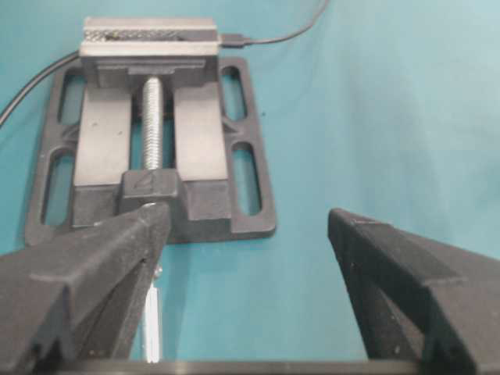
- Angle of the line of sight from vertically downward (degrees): 39
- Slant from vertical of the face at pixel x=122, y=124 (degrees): 89
